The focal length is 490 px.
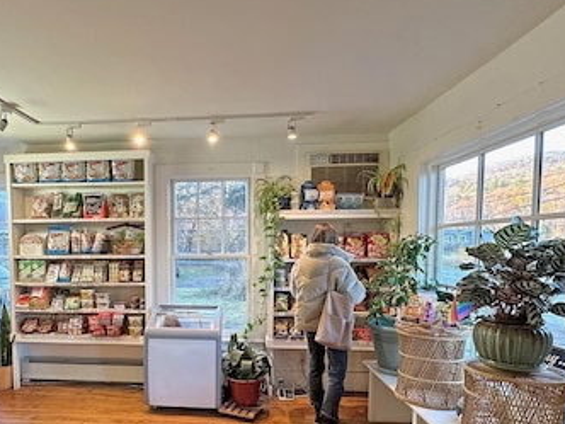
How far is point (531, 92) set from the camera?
273 cm

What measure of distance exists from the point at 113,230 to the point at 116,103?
1501mm

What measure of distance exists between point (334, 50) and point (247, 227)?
2.32 meters

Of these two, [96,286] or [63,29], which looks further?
[96,286]

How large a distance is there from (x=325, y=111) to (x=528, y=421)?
259cm

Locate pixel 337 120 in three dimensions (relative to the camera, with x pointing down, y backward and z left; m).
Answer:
(-0.72, -4.29, -0.39)

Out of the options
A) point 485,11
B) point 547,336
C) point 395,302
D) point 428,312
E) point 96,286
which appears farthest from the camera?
point 96,286

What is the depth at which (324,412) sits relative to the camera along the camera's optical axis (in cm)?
357

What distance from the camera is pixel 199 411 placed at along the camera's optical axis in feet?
12.7

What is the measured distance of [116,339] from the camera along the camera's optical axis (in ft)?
13.9

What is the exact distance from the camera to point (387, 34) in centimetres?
268

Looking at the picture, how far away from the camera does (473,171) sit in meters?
3.54

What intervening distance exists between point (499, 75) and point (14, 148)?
4.18m

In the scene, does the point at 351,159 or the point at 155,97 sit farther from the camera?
the point at 351,159

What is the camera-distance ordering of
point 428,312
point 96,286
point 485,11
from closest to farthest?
1. point 485,11
2. point 428,312
3. point 96,286

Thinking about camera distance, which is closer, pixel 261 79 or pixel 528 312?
pixel 528 312

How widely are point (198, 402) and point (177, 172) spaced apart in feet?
7.20

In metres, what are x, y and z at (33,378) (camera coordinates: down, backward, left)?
(1.68, -4.36, 2.51)

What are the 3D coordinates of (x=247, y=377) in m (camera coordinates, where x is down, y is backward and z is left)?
(1.40, -3.99, 0.31)

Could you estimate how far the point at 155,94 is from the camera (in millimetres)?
3330

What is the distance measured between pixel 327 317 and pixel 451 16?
2.01 metres

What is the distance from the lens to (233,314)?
15.7 feet

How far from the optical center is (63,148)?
4.64m
